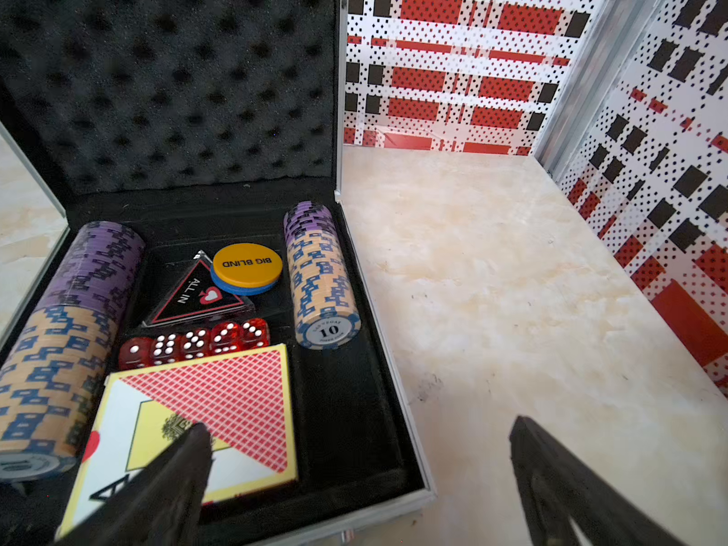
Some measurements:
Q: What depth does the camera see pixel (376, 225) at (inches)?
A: 12.0 in
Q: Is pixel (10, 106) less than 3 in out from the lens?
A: No
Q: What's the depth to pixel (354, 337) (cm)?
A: 20.3 cm
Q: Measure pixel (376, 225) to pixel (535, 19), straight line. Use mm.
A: 302 mm
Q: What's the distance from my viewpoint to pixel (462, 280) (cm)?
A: 26.8 cm
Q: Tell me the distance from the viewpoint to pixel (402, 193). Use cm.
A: 35.0 cm
